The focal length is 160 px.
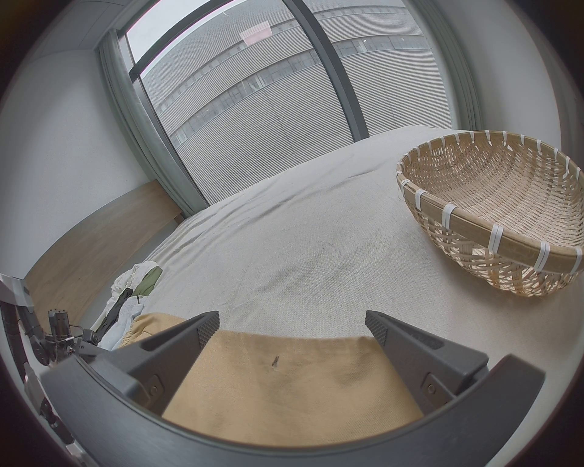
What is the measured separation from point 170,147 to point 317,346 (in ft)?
5.183

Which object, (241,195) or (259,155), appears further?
(259,155)

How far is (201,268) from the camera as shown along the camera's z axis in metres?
0.345

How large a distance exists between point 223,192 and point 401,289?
4.530 feet

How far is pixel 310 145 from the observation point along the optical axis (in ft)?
3.430

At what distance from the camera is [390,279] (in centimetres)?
13.6

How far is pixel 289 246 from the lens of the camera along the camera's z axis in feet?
0.863

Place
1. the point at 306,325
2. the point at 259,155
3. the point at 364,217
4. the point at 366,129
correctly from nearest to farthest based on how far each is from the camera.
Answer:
the point at 306,325
the point at 364,217
the point at 366,129
the point at 259,155

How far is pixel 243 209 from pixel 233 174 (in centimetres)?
77.0

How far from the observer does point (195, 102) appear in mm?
871

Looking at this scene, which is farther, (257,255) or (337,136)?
(337,136)

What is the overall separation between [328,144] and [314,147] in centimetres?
10.6

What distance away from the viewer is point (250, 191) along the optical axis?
89.8 centimetres

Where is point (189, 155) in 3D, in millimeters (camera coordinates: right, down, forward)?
(-847, -661, 1094)

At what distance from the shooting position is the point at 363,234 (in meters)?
0.205

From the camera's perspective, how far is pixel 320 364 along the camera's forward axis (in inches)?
3.92

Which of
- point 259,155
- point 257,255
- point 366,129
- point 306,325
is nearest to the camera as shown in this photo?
point 306,325

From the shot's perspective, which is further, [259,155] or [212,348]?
[259,155]

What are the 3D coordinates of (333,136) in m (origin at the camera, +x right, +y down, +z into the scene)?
(0.308, -0.705, 1.008)

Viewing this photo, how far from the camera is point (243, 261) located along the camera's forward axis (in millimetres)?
287

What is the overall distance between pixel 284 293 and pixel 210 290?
16.2 centimetres

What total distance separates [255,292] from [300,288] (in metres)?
0.067

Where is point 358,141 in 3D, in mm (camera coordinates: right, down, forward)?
(444, -613, 894)
